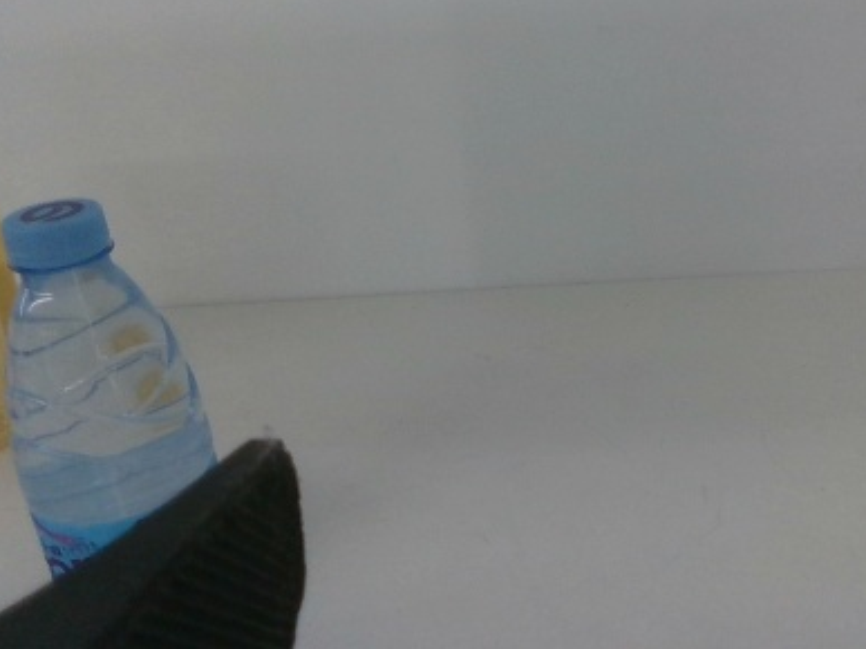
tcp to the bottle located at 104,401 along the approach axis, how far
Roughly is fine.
Roughly 20 cm ahead of the tips.
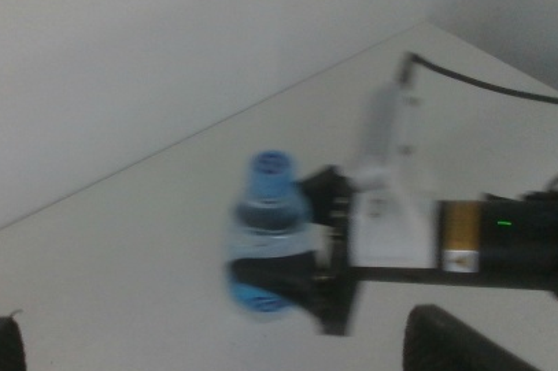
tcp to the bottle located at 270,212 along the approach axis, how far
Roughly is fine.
Roughly 29 cm ahead of the tips.
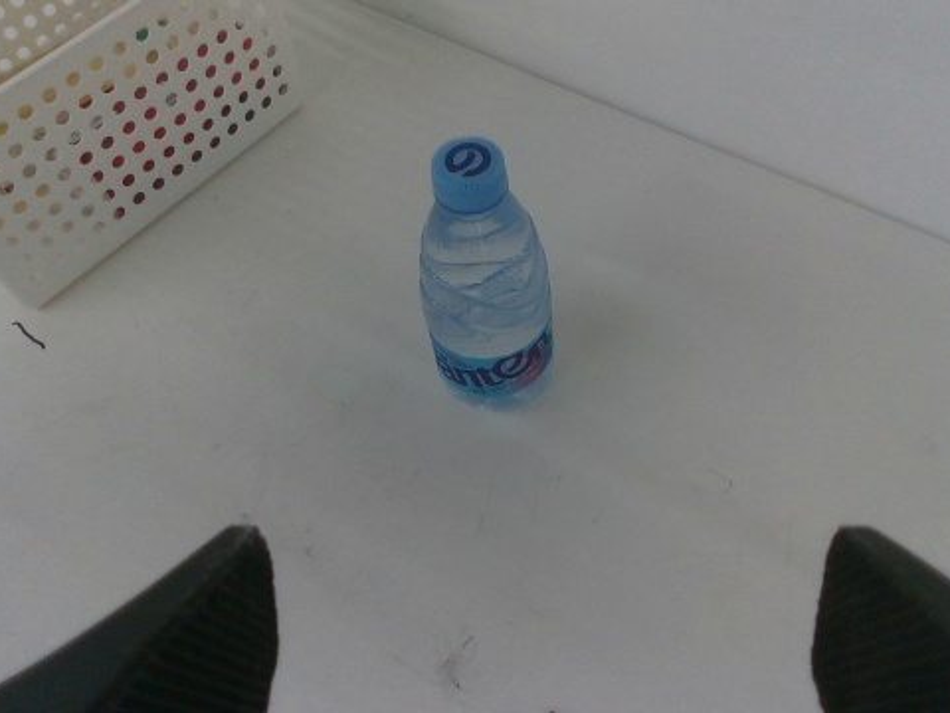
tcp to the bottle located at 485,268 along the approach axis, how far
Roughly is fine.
Roughly 29 cm ahead of the tips.
